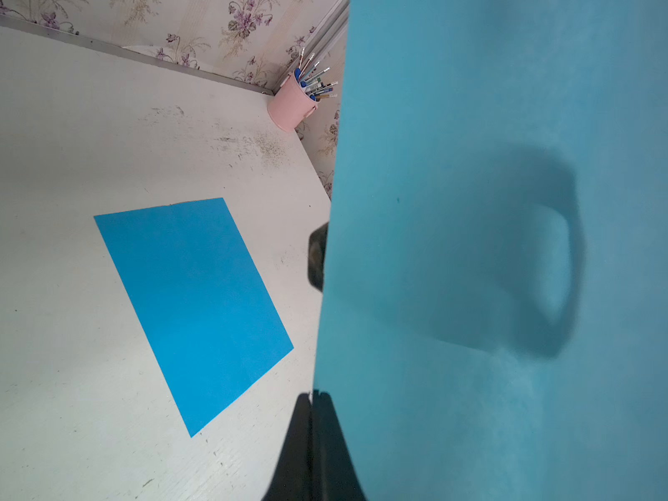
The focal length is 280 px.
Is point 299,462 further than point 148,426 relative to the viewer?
No

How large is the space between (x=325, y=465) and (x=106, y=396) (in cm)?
36.1

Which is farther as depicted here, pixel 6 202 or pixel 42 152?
pixel 42 152

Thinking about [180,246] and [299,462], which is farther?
[180,246]

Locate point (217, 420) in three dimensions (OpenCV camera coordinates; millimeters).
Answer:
(-160, 217, 376)

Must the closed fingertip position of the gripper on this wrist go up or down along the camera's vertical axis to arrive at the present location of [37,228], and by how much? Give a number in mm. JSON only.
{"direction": "up", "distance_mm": 73}

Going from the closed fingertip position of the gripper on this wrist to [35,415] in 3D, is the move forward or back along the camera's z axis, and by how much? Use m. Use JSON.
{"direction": "forward", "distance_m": 0.159}

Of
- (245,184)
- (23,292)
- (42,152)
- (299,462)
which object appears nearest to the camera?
(299,462)

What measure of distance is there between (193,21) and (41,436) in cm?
67.4

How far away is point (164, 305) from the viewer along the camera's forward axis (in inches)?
14.84

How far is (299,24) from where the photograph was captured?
69.7 centimetres

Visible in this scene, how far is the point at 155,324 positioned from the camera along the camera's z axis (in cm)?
36.1

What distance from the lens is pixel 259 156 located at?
25.73 inches

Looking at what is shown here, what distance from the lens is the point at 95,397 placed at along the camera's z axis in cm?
29.2

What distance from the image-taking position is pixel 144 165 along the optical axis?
432 mm

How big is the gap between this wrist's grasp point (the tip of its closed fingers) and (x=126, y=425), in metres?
0.336

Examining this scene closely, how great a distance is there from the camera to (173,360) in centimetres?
36.2

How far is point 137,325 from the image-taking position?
0.345 metres

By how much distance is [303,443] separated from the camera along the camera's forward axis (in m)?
0.072

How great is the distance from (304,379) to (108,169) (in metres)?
0.445

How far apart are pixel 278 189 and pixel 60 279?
432 millimetres

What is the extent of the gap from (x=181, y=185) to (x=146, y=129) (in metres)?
0.108

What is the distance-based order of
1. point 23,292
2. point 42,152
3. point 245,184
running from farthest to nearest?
point 245,184 → point 42,152 → point 23,292

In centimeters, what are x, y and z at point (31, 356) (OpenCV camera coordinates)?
(-30.9, 10.1, 26.6)

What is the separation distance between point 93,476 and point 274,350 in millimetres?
259

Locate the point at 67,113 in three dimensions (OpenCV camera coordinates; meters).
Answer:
(-0.383, -0.183, 0.374)

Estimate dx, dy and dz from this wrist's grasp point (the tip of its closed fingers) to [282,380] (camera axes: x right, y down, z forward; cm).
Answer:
(-8.3, 15.7, 37.8)
